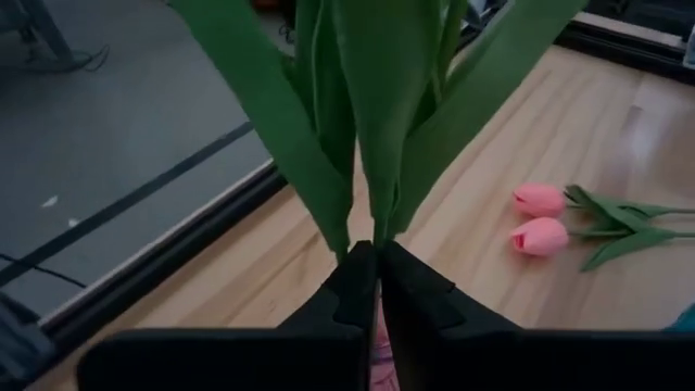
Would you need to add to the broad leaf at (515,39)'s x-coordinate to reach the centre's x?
no
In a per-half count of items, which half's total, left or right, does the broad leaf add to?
right
